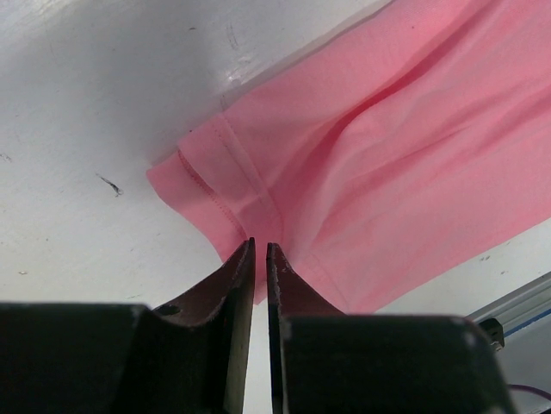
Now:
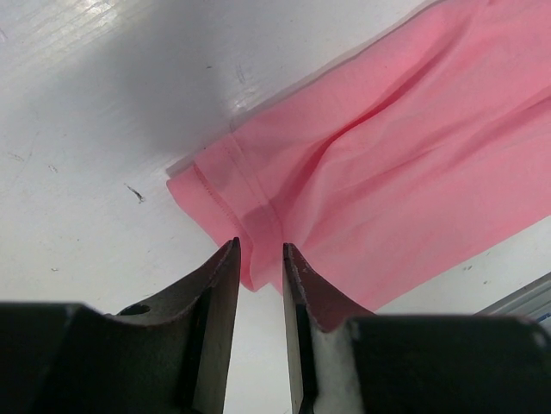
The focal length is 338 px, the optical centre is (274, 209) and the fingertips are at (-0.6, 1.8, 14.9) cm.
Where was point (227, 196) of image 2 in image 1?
[219, 187]
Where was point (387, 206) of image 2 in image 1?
[404, 195]
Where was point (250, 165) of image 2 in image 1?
[246, 151]
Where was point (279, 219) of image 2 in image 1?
[280, 214]
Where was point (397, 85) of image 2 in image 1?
[426, 51]
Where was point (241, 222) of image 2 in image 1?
[237, 217]
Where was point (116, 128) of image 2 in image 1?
[81, 106]
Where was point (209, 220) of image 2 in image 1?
[199, 215]
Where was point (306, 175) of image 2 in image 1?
[313, 162]
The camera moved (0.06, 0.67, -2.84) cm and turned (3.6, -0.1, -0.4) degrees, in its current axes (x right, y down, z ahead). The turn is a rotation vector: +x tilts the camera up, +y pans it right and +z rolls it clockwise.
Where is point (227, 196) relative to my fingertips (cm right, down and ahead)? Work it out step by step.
Same point in image 1: (219, 187)
Lens distortion: small
With the camera's turn undone = (219, 187) rotated by (-3.6, 0.1, 0.4) degrees = (220, 208)
Parallax in y = 208 − 196 = 12 px
Pixels from centre = 208 − 209 = -1 px
Depth = (focal length × move down − pixels from centre × move ahead) / parallax = (338 × 0.67 − (-1) × (-2.84)) / 12 = (226.46 − 2.84) / 12 = 223.62 / 12 = 18.6 cm
Right of the camera = (x − centre x) × depth / focal length = (227 − 274) × 18.6 / 338 = -2.6 cm
Down from the camera = (y − centre y) × depth / focal length = (196 − 209) × 18.6 / 338 = -0.7 cm
From the fingertips = (right, down, depth) − fingertips = (-2.6, -0.7, 18.6) − (-0.6, 1.8, 14.9) = (-2.0, -2.5, 3.7) cm
Between the fingers? no
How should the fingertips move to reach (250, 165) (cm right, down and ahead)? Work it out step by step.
Same point in image 1: (246, 151)
Lens distortion: small
With the camera's turn undone = (246, 151) rotated by (-3.6, 0.1, 0.4) degrees = (247, 172)
Parallax in y = 172 − 165 = 7 px, too small to triangulate
Estimated depth ≈ 18.6 cm
Right of the camera = (x − centre x) × depth / focal length = (250 − 274) × 18.6 / 338 = -1.3 cm
Down from the camera = (y − centre y) × depth / focal length = (165 − 209) × 18.6 / 338 = -2.4 cm
From the fingertips = (right, down, depth) − fingertips = (-1.3, -2.4, 18.6) − (-0.6, 1.8, 14.9) = (-0.7, -4.2, 3.7) cm
Between the fingers? no
